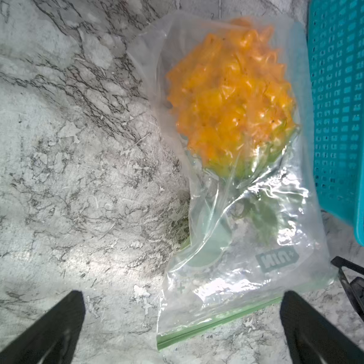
Q: Estimate the camera's range to the bumpy orange pineapple at (231, 101). (Unit: inches) Roughly is fine. Number only.
A: 6
Q: am I lined up on the bumpy orange pineapple at (231, 101) to within 2 in
Answer yes or no.
A: no
